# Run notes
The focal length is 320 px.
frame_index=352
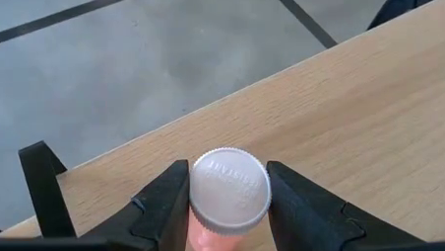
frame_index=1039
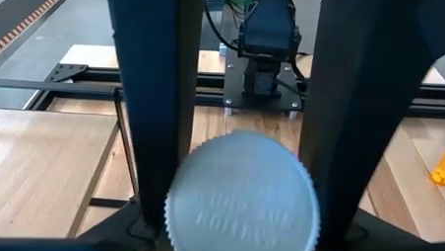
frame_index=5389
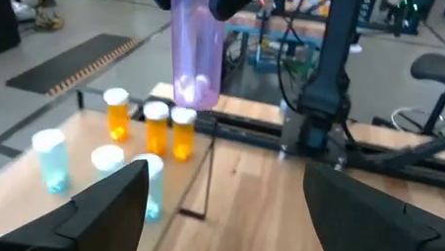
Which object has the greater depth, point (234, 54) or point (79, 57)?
Farther: point (79, 57)
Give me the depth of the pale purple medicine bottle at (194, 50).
Close to 13.1 centimetres.
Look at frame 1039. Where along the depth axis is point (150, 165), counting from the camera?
Roughly 6.2 centimetres.
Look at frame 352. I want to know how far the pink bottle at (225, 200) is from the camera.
It's 9.5 centimetres away.
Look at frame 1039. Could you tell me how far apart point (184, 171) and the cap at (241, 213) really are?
About 1.3 centimetres.
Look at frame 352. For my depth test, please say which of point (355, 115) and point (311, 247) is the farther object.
Point (355, 115) is further away.
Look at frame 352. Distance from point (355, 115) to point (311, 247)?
The distance is about 13.6 centimetres.
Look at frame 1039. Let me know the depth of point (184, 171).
Approximately 6.2 centimetres.
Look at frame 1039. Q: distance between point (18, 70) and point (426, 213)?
It comes to 238.4 centimetres.
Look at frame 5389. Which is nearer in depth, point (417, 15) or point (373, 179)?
Going with point (373, 179).
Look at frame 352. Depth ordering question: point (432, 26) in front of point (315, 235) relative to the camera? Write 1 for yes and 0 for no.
0
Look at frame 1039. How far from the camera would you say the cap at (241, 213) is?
Approximately 5.9 centimetres.
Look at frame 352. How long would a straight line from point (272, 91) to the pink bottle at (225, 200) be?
Around 11.2 centimetres.
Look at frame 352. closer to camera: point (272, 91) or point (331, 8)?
Looks like point (272, 91).
